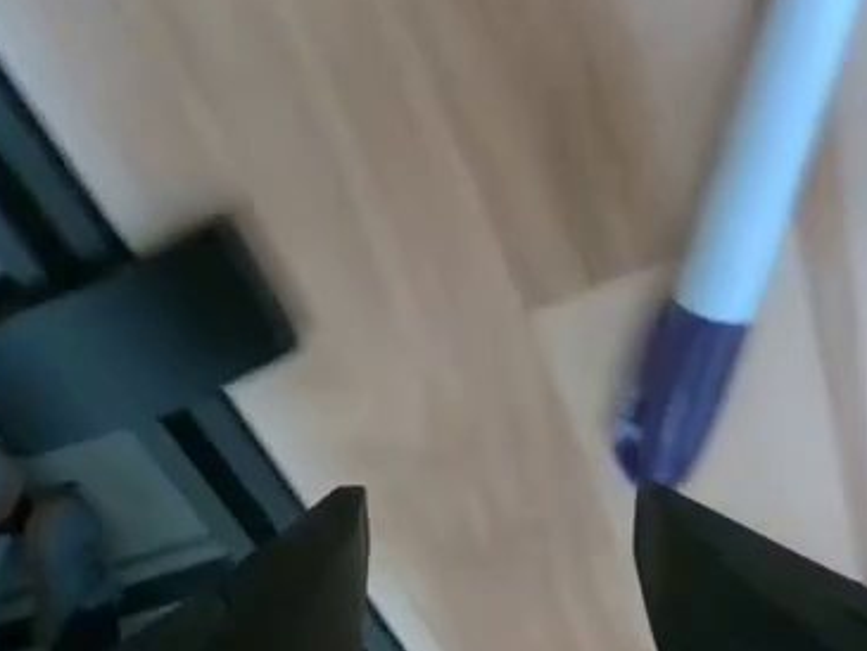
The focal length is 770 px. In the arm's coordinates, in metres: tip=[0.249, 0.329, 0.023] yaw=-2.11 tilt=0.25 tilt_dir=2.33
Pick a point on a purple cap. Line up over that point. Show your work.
Purple cap: pixel (687, 390)
Spot straight below the gripper: (501, 390)
Offset right in the image ~ 0.029 m
Offset up in the image ~ 0.007 m
Image right, in the arm's axes = (cos(yaw), sin(yaw)) = (cos(-2.11), sin(-2.11)) = (-0.513, -0.858)
Image up, in the arm's axes = (-sin(yaw), cos(yaw)) = (0.858, -0.513)
Move = offset right * image right + offset up * image up = 0.029 * (-0.513, -0.858) + 0.007 * (0.858, -0.513) = (-0.009, -0.028) m
Target = tip + move = (0.249, 0.329) + (-0.009, -0.028) = (0.240, 0.301) m
Length of the move = sqrt((-0.009)**2 + (-0.028)**2) = 0.029 m
Lined up to begin with (within 0.02 m)? 0.029 >= 0.02, so no
